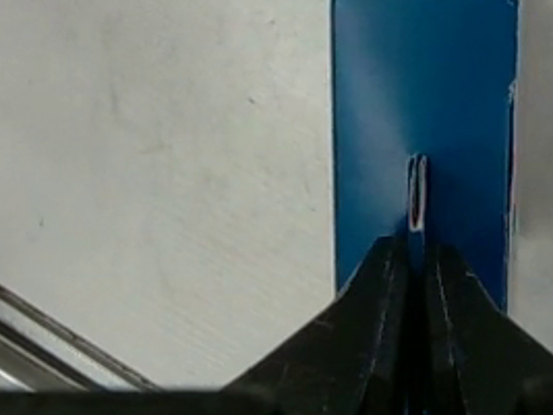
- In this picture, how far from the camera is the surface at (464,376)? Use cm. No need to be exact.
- I'd say 8 cm.
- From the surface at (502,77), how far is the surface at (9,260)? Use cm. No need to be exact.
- Around 33 cm, point to point.
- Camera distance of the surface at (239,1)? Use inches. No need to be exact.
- About 14 in.
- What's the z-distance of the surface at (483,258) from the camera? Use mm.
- About 147 mm from the camera.
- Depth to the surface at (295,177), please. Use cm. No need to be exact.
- Looks like 36 cm.
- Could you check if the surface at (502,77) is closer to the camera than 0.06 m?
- no
